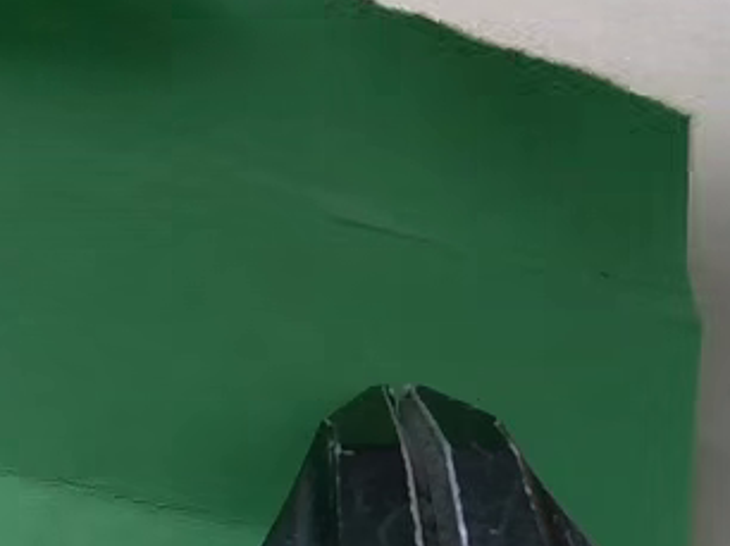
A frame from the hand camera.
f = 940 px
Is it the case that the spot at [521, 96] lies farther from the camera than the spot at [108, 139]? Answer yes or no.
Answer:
Yes.
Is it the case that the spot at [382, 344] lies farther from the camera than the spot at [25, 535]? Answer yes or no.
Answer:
Yes.
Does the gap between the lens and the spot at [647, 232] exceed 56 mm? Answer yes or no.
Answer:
Yes.
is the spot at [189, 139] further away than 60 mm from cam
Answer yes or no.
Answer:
Yes.
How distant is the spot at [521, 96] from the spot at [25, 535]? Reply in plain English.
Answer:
The actual distance between the spot at [25, 535] and the spot at [521, 96] is close to 92 mm.
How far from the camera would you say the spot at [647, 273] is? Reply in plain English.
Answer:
The camera depth at the spot at [647, 273] is 127 mm.
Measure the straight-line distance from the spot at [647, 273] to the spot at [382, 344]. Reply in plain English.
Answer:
The distance of the spot at [647, 273] from the spot at [382, 344] is about 42 mm.
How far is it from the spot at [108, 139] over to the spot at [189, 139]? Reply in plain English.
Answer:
Going straight from the spot at [108, 139] to the spot at [189, 139] covers 10 mm.
